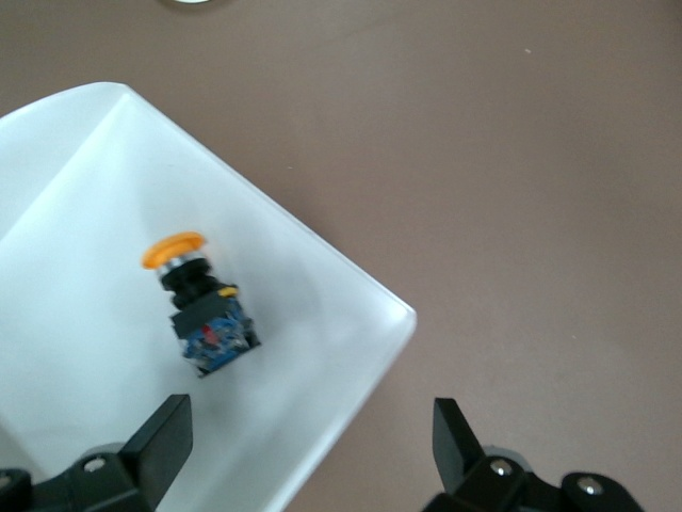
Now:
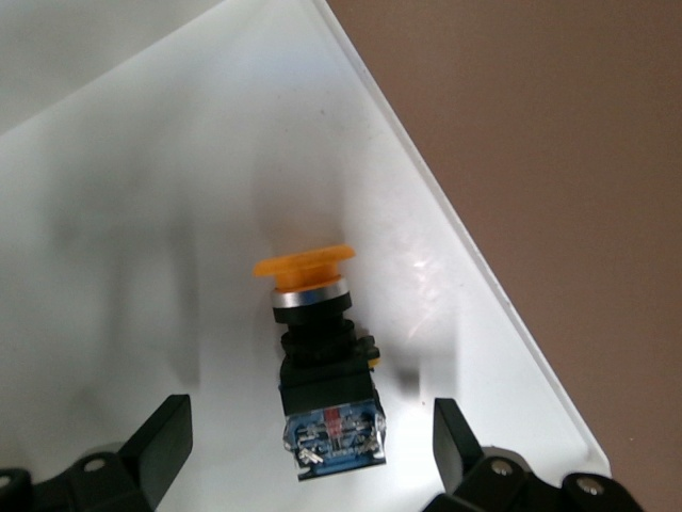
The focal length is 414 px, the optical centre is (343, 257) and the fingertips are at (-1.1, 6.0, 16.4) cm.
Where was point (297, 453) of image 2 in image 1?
[194, 362]
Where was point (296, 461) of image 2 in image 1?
[195, 367]
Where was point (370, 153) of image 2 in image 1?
[205, 177]
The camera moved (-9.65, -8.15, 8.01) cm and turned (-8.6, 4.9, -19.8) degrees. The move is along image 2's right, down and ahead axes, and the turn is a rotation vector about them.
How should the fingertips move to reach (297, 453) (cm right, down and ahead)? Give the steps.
Match in image 1: (194, 362)
Lens distortion: small
With the camera's turn undone = (194, 362) rotated by (8.6, -4.9, 19.8) degrees = (139, 238)
Parallax in y = 238 − 453 = -215 px
Pixels from centre = 238 − 257 = -19 px
Depth = (focal length × move down − pixels from centre × move ahead) ÷ parallax = (414 × (-8.15) − (-19) × 8.01) ÷ (-215) = (-3374.1 − (-152.19)) ÷ (-215) = -3221.91 ÷ (-215) = 15.0 cm
Right of the camera = (x − centre x) × depth ÷ focal length = (297 − 343) × 15.0 ÷ 414 = -1.7 cm
Down from the camera = (y − centre y) × depth ÷ focal length = (453 − 257) × 15.0 ÷ 414 = 7.1 cm
From the fingertips = (right, down, depth) − fingertips = (-1.7, 7.1, 15.0) − (-1.1, 6.0, 16.4) = (-0.6, 1.1, -1.4) cm
Would the fingertips close on that exact spot? maybe
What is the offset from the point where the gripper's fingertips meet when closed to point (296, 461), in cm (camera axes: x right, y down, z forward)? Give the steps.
Match in image 1: (195, 367)
Lens distortion: small
With the camera's turn undone = (195, 367) rotated by (8.6, -4.9, 19.8) degrees = (139, 243)
Parallax in y = 243 − 461 = -218 px
Pixels from centre = 243 − 257 = -14 px
Depth = (focal length × move down − pixels from centre × move ahead) ÷ parallax = (414 × (-8.15) − (-14) × 8.01) ÷ (-218) = (-3374.1 − (-112.14)) ÷ (-218) = -3261.96 ÷ (-218) = 15.0 cm
Right of the camera = (x − centre x) × depth ÷ focal length = (296 − 343) × 15.0 ÷ 414 = -1.7 cm
Down from the camera = (y − centre y) × depth ÷ focal length = (461 − 257) × 15.0 ÷ 414 = 7.4 cm
From the fingertips = (right, down, depth) − fingertips = (-1.7, 7.4, 15.0) − (-1.1, 6.0, 16.4) = (-0.6, 1.4, -1.4) cm
Would the fingertips close on that exact spot? maybe
